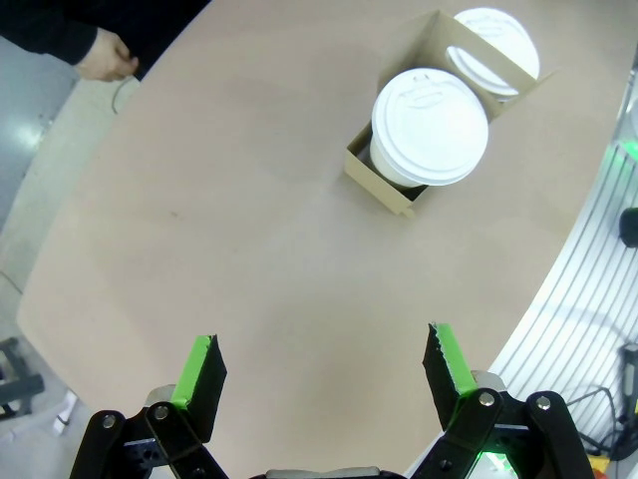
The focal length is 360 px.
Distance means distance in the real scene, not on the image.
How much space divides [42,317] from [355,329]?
0.464 metres

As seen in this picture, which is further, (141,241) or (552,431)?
(141,241)

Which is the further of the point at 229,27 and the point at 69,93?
the point at 69,93

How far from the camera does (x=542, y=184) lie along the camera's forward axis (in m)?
0.408

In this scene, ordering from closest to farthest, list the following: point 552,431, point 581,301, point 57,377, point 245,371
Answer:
point 552,431 < point 245,371 < point 581,301 < point 57,377

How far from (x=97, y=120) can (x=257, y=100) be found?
141.6 cm

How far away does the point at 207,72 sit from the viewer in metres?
0.431

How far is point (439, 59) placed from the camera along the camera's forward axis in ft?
0.820

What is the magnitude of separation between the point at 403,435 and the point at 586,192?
0.413m

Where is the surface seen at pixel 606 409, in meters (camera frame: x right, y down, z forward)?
(0.598, 0.342, 0.519)

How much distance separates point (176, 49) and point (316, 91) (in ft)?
0.713

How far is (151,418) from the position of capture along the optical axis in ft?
0.287

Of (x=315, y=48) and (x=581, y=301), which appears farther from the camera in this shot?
(x=581, y=301)

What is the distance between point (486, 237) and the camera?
0.409m

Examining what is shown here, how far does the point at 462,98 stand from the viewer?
9.08 inches

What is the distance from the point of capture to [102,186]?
431 mm

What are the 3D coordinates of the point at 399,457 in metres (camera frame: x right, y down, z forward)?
(0.104, 0.274, 0.403)

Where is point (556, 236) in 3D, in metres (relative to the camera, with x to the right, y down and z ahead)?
(0.314, -0.012, 0.405)

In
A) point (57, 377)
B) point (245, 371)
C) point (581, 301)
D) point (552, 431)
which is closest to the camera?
point (552, 431)

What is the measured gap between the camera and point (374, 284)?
1.353ft

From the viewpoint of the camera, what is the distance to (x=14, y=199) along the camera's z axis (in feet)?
4.633

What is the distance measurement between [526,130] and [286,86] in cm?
32.3

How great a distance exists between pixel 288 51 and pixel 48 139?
1.676 m
